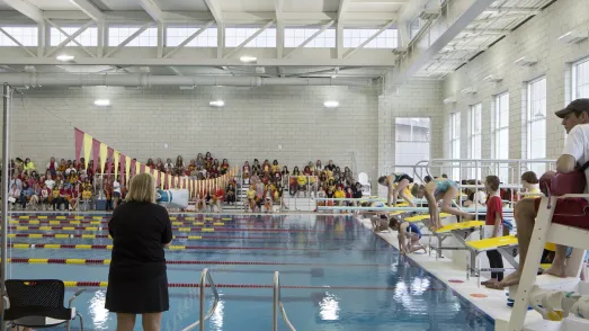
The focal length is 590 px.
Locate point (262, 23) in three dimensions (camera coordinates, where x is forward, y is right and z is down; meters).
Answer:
(18.53, -0.97, -4.38)

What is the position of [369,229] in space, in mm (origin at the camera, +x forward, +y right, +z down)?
(14795, 1892, 1598)

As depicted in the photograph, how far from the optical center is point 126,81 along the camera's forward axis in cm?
2147

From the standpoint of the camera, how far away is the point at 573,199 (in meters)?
2.97

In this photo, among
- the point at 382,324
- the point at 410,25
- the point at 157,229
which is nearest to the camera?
the point at 157,229

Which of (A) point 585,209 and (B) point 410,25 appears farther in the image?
(B) point 410,25

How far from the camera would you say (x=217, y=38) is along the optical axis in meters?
17.8

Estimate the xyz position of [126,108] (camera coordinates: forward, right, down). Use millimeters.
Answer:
(23285, -6538, -2205)

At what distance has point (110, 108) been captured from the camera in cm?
2331

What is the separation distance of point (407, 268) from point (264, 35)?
1239cm

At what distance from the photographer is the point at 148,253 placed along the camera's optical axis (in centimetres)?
347

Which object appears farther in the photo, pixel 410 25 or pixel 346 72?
pixel 346 72

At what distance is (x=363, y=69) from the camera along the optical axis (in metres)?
21.5

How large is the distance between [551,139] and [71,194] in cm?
1508

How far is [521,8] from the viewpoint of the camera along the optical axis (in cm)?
1438

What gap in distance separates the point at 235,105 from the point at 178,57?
18.4ft

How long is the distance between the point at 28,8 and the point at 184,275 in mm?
12982

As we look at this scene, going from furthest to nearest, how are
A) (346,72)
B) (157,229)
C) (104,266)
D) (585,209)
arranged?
(346,72), (104,266), (157,229), (585,209)

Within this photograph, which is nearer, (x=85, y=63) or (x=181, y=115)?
(x=85, y=63)

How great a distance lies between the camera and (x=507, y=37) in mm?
16917

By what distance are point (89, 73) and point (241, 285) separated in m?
16.3

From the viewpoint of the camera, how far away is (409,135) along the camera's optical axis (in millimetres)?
23647

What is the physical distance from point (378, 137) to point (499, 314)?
59.4 feet
